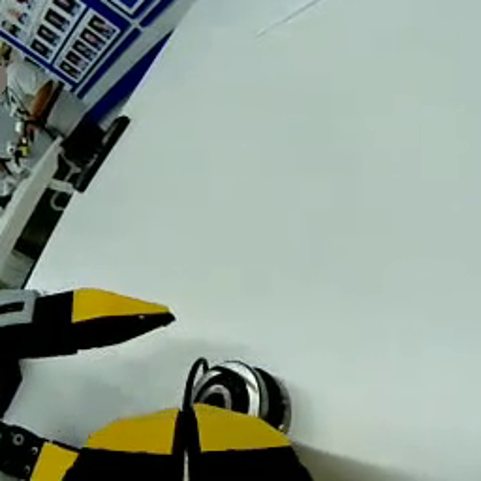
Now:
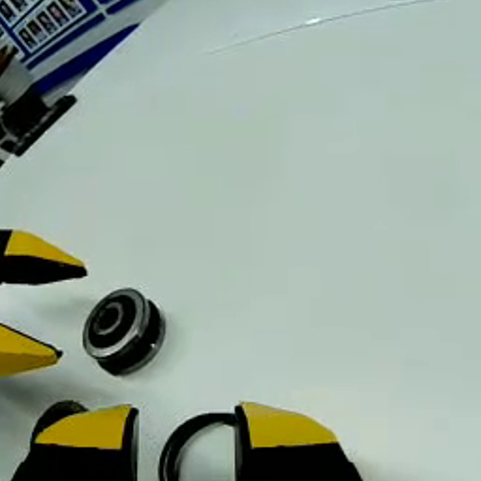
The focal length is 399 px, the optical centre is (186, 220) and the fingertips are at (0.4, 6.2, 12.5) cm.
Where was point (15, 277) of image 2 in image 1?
[94, 341]
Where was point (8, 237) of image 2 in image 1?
[71, 300]
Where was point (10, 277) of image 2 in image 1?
[88, 342]
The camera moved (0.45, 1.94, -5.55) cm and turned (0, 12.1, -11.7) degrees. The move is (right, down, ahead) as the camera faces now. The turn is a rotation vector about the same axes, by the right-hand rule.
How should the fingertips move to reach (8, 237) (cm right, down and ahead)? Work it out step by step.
Same point in image 1: (71, 300)
Lens distortion: too large to triangulate
Estimated depth ≈ 20.5 cm
Right of the camera ≈ -9.8 cm
Down from the camera ≈ 0.9 cm
From the fingertips = (right, down, depth) - fingertips = (-9.8, 0.9, 20.5) - (0.4, 6.2, 12.5) = (-10.2, -5.3, 8.0) cm
Between the fingers? no
